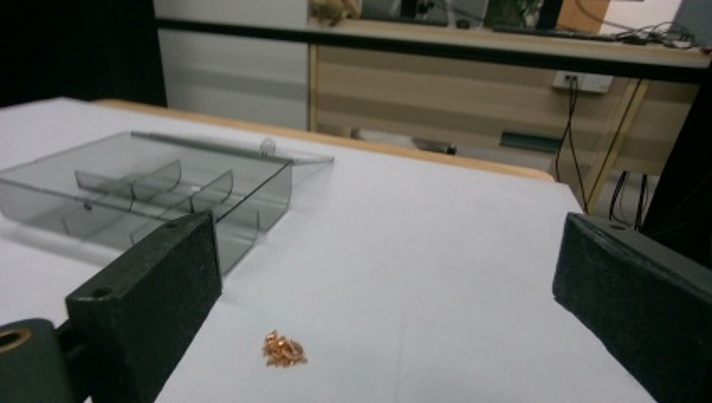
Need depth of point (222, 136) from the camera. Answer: Close to 48.9 cm.
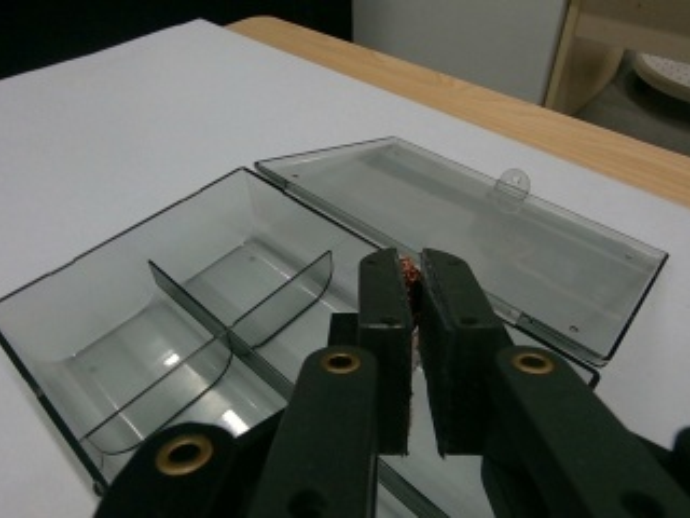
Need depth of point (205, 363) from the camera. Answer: Close to 18.8 cm.
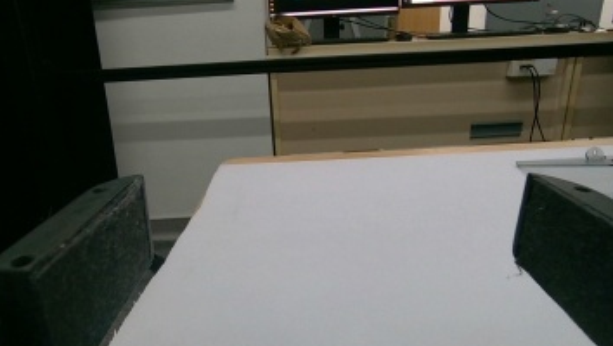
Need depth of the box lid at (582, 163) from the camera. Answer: Close to 40.2 cm.
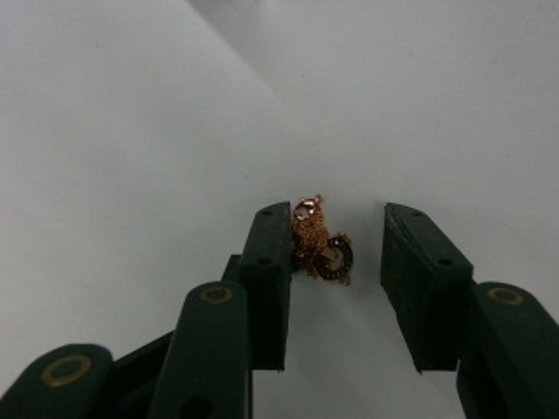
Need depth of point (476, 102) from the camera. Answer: Close to 10.3 cm.
